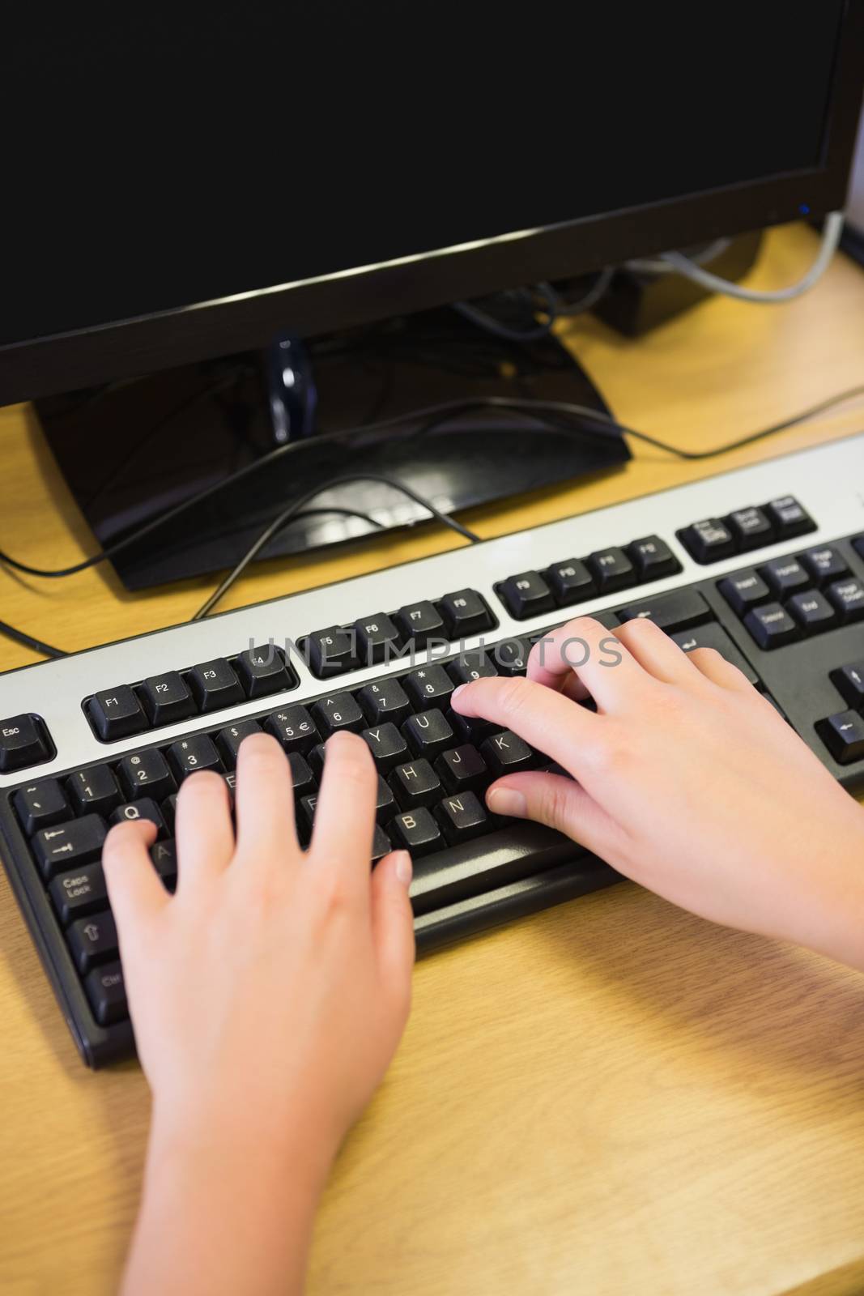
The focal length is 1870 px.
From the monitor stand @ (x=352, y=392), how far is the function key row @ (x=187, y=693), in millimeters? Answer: 197 mm
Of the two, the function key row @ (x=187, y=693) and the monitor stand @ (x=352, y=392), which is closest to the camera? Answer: The function key row
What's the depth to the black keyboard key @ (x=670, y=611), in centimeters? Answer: 70.8 cm
